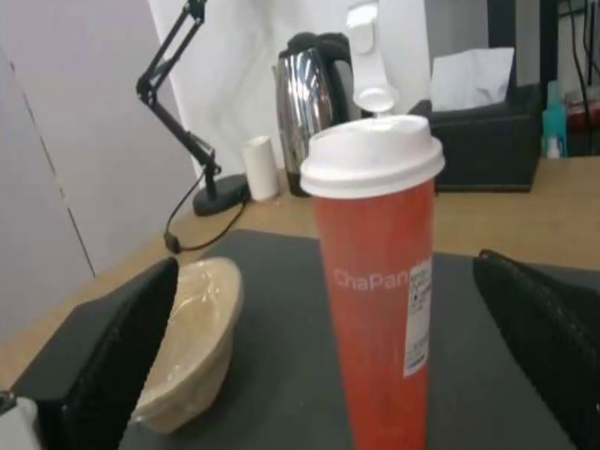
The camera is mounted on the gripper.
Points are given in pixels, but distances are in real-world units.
Going straight from pixel 498,116 to pixel 494,44 covers 0.24 meters.
The vector from pixel 102,438 to pixel 260,313 has a length of 0.42 meters.
Measured from the camera, pixel 163,317 is 0.11 meters away.
